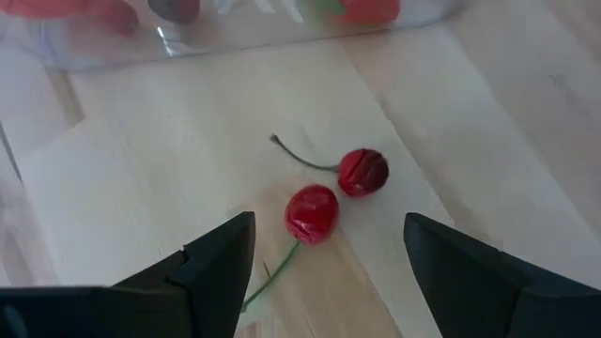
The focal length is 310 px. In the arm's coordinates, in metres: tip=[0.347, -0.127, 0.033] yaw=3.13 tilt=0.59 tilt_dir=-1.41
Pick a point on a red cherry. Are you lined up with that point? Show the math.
Red cherry: pixel (312, 209)
Where the gripper would land: (331, 226)
Offset right in the picture ≈ -0.007 m
Offset up in the picture ≈ 0.007 m
Picture right, in the arm's axes = (cos(yaw), sin(yaw)) = (cos(3.13), sin(3.13)) = (-1.000, 0.012)
Picture up, in the arm's axes = (-sin(yaw), cos(yaw)) = (-0.012, -1.000)
Move = offset right * picture right + offset up * picture up = -0.007 * (-1.000, 0.012) + 0.007 * (-0.012, -1.000) = (0.007, -0.007) m
Goal = tip + move = (0.347, -0.127) + (0.007, -0.007) = (0.354, -0.134) m
Distance to move = sqrt(0.007^2 + (-0.007)^2) = 0.010 m
Lined up (within 0.02 m)? 0.010 < 0.02, so yes
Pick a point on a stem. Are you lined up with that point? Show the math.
Stem: pixel (285, 263)
Where the gripper would land: (331, 226)
Offset right in the picture ≈ -0.022 m
Offset up in the picture ≈ -0.014 m
Picture right, in the arm's axes = (cos(yaw), sin(yaw)) = (cos(3.13), sin(3.13)) = (-1.000, 0.012)
Picture up, in the arm's axes = (-sin(yaw), cos(yaw)) = (-0.012, -1.000)
Move = offset right * picture right + offset up * picture up = -0.022 * (-1.000, 0.012) + (-0.014) * (-0.012, -1.000) = (0.022, 0.014) m
Goal = tip + move = (0.347, -0.127) + (0.022, 0.014) = (0.369, -0.113) m
Distance to move = sqrt(0.022^2 + 0.014^2) = 0.026 m
Lined up (within 0.02 m)? 0.026 >= 0.02, so no
